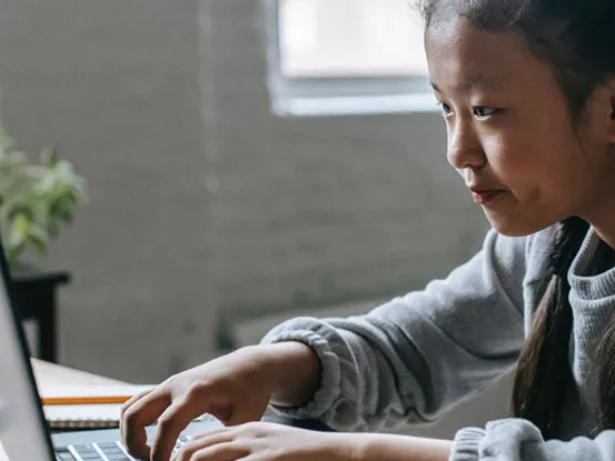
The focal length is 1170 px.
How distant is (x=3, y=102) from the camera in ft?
7.43

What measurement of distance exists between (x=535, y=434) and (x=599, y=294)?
256 mm

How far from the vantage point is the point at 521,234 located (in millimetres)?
916

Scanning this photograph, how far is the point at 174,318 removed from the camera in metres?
2.56

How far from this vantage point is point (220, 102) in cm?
253

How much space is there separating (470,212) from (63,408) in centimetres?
203

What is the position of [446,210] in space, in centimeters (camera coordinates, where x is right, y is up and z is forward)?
(36, 5, 298)

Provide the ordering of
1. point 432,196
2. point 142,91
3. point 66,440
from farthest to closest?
1. point 432,196
2. point 142,91
3. point 66,440

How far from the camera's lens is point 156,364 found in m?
2.54

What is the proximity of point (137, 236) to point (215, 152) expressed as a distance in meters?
0.25

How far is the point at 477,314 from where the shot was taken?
3.87 feet

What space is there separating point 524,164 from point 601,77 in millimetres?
87

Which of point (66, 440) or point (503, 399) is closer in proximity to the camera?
point (66, 440)

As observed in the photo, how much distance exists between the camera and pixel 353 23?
2.86m

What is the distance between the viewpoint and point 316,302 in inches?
109

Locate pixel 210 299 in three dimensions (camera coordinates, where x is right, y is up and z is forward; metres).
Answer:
(-0.21, -0.15, 2.59)

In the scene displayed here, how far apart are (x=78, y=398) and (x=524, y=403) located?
42 cm

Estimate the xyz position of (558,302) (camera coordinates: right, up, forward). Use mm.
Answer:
(226, -65, 1041)

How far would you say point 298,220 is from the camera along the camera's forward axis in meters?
2.70

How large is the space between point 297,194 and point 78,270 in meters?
0.55

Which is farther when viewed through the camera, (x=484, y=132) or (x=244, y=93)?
(x=244, y=93)

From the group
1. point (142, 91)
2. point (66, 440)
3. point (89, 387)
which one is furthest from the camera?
point (142, 91)

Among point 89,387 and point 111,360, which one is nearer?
point 89,387
